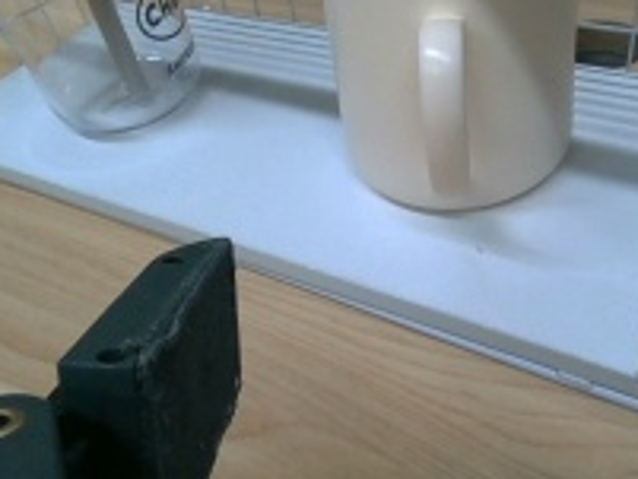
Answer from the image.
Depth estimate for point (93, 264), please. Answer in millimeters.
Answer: 287 mm from the camera.
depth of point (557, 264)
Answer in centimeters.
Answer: Around 21.5 cm.
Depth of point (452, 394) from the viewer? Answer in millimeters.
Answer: That's 207 mm.
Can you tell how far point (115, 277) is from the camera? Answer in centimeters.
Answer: That's 27.8 cm.
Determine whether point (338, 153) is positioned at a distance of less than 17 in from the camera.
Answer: yes
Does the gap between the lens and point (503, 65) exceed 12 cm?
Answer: yes
